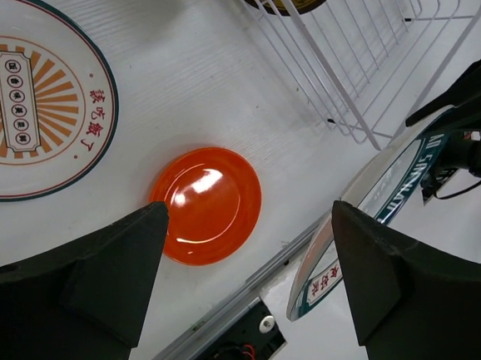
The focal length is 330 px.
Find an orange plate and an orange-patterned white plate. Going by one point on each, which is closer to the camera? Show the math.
Orange plate: pixel (209, 188), depth ≈ 40.7 cm
Orange-patterned white plate: pixel (53, 84), depth ≈ 29.9 cm
Comparison: 29.9 < 40.7
Closer: orange-patterned white plate
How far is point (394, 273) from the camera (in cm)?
8.1
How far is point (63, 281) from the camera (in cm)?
7.2
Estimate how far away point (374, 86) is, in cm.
54.6
